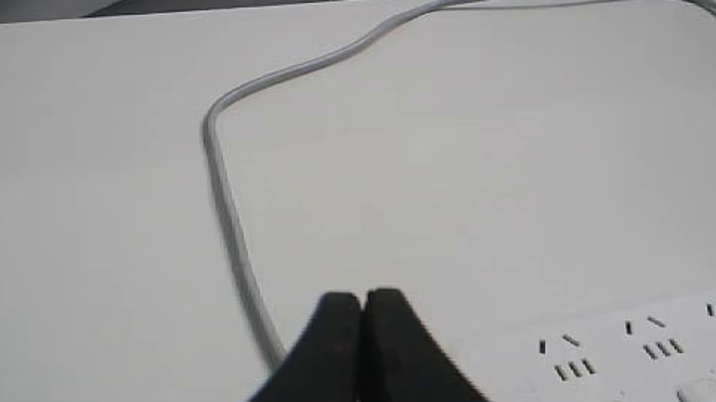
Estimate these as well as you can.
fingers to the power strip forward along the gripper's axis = 13.9 cm.
